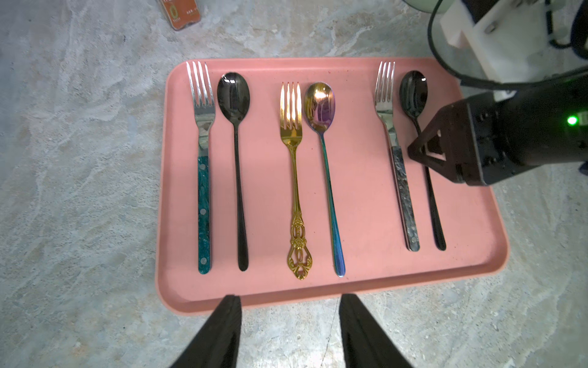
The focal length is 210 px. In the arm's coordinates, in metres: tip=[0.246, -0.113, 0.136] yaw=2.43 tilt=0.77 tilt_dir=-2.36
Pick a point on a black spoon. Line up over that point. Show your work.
Black spoon: at (413, 85)
Going straight down, the gripper lands at: (282, 275)
Gap right in the picture ≈ 0.165 m
Gap up in the picture ≈ 0.214 m
Picture right, in the arm's axes = (cos(yaw), sin(yaw)) = (cos(2.43), sin(2.43)) = (-0.757, 0.653)
Picture up, in the arm's axes = (-sin(yaw), cos(yaw)) = (-0.653, -0.757)
Move = gap right · picture right + gap up · picture up = 0.165 · (-0.757, 0.653) + 0.214 · (-0.653, -0.757) = (-0.265, -0.054) m
New position = tip + move = (0.246, -0.113) + (-0.265, -0.054) = (-0.019, -0.167) m
Length of the move = √((-0.265)² + (-0.054)²) = 0.270 m
Lined up before the move (within 0.02 m)? 0.270 ≥ 0.02, so no
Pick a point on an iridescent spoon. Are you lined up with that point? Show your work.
Iridescent spoon: at (319, 98)
Going straight down, the gripper lands at: (282, 275)
Gap right in the picture ≈ 0.040 m
Gap up in the picture ≈ 0.181 m
Picture right, in the arm's axes = (cos(yaw), sin(yaw)) = (cos(2.43), sin(2.43)) = (-0.757, 0.653)
Picture up, in the arm's axes = (-sin(yaw), cos(yaw)) = (-0.653, -0.757)
Move = gap right · picture right + gap up · picture up = 0.040 · (-0.757, 0.653) + 0.181 · (-0.653, -0.757) = (-0.148, -0.111) m
New position = tip + move = (0.246, -0.113) + (-0.148, -0.111) = (0.098, -0.224) m
Length of the move = √((-0.148)² + (-0.111)²) = 0.185 m
Lined up (within 0.02 m)? 0.185 ≥ 0.02, so no
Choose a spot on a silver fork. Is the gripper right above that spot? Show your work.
Silver fork: at (384, 82)
Going straight down, the gripper lands at: (282, 275)
Gap right in the picture ≈ 0.138 m
Gap up in the picture ≈ 0.231 m
Picture right, in the arm's axes = (cos(yaw), sin(yaw)) = (cos(2.43), sin(2.43)) = (-0.757, 0.653)
Picture up, in the arm's axes = (-sin(yaw), cos(yaw)) = (-0.653, -0.757)
Move = gap right · picture right + gap up · picture up = 0.138 · (-0.757, 0.653) + 0.231 · (-0.653, -0.757) = (-0.255, -0.085) m
New position = tip + move = (0.246, -0.113) + (-0.255, -0.085) = (-0.009, -0.198) m
Length of the move = √((-0.255)² + (-0.085)²) = 0.269 m
Lined up (within 0.02 m)? 0.269 ≥ 0.02, so no
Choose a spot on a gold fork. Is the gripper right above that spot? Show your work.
Gold fork: at (291, 120)
Going straight down, the gripper lands at: (282, 275)
Gap right in the picture ≈ 0.007 m
Gap up in the picture ≈ 0.165 m
Picture right, in the arm's axes = (cos(yaw), sin(yaw)) = (cos(2.43), sin(2.43)) = (-0.757, 0.653)
Picture up, in the arm's axes = (-sin(yaw), cos(yaw)) = (-0.653, -0.757)
Move = gap right · picture right + gap up · picture up = 0.007 · (-0.757, 0.653) + 0.165 · (-0.653, -0.757) = (-0.113, -0.120) m
New position = tip + move = (0.246, -0.113) + (-0.113, -0.120) = (0.133, -0.233) m
Length of the move = √((-0.113)² + (-0.120)²) = 0.165 m
Lined up (within 0.02 m)? 0.165 ≥ 0.02, so no
